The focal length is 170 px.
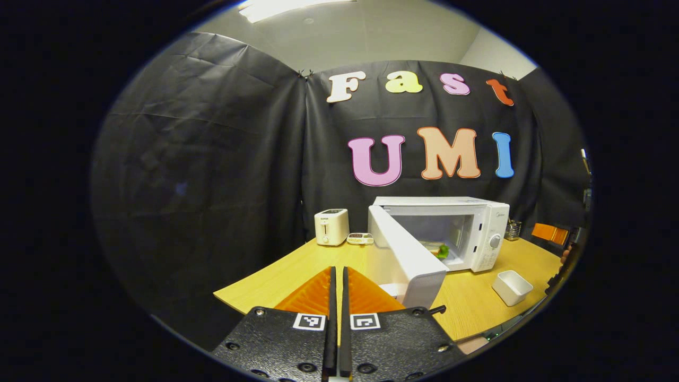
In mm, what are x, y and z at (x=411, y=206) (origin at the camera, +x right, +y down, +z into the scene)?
(182, 35, 391)

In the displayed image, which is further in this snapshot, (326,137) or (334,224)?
(326,137)

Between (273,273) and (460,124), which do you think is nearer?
(273,273)

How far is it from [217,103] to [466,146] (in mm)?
1188

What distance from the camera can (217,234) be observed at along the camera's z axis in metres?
0.497

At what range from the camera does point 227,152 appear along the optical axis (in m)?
0.555

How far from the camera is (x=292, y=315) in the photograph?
0.207ft

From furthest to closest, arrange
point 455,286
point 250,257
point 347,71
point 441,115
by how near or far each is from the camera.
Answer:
point 347,71
point 441,115
point 250,257
point 455,286

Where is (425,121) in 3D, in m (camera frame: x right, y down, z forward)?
(0.460, -0.430, 0.734)

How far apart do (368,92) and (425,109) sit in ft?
1.228

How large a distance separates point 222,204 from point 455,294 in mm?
789

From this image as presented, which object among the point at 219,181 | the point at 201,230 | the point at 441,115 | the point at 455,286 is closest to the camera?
the point at 455,286

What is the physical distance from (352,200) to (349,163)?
23.7 centimetres

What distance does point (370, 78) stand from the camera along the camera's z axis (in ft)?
2.832

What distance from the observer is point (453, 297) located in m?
0.238

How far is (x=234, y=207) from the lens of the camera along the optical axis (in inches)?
22.91

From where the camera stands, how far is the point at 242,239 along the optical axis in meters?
0.596

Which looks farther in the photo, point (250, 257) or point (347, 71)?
point (347, 71)

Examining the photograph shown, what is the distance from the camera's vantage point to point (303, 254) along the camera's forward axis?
2.114 feet

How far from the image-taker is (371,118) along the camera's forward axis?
0.857 metres

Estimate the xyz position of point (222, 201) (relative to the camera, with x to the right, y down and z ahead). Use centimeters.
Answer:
(-44.0, 3.5, 53.3)

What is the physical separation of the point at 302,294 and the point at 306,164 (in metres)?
0.970

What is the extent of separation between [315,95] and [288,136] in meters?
0.457
